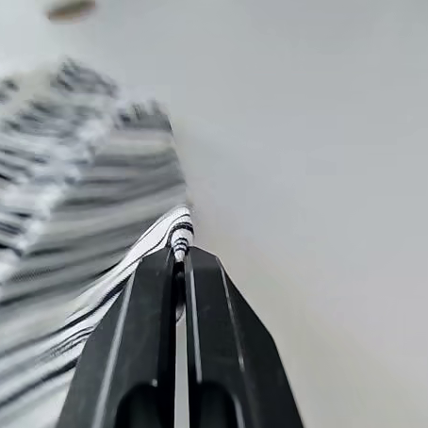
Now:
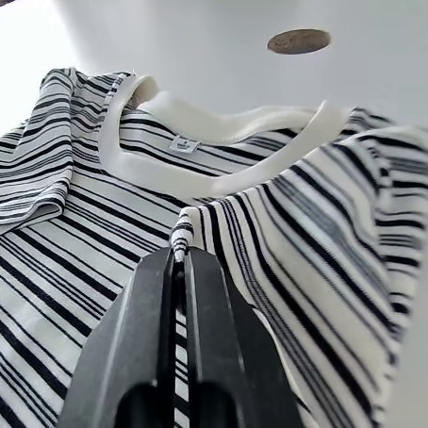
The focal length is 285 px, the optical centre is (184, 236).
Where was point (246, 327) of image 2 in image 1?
on the gripper
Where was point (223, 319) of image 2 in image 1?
on the gripper
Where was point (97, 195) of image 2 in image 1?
out of view
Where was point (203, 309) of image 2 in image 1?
on the gripper
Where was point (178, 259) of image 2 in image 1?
on the gripper
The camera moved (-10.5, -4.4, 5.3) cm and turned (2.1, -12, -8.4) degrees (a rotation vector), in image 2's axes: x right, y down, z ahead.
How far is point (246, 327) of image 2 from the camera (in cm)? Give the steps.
Same point in image 1: it moves with the camera, so can't triangulate
Depth by eye ≈ 6.2 cm
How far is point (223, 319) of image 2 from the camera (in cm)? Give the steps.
Same point in image 1: it moves with the camera, so can't triangulate
Depth by eye ≈ 6.3 cm
